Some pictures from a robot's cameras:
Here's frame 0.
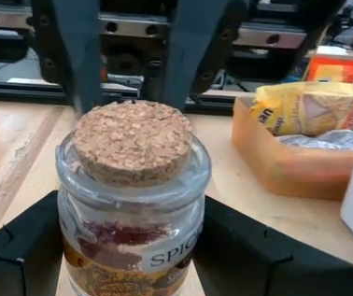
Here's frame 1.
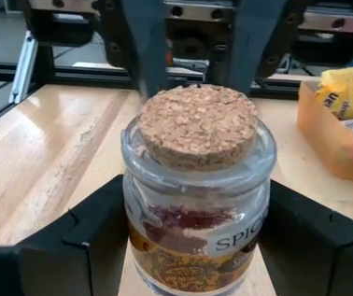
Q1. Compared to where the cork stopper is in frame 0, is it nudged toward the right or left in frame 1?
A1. Right

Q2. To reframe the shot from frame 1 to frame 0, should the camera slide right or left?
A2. Right

